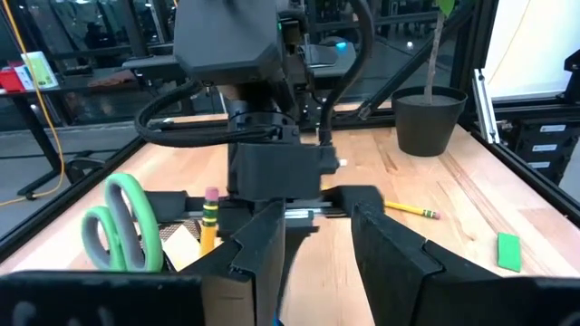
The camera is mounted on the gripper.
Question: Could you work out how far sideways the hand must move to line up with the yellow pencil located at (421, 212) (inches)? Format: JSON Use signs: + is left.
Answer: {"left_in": -6.3}

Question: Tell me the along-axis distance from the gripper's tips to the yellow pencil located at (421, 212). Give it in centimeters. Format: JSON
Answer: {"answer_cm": 24.7}

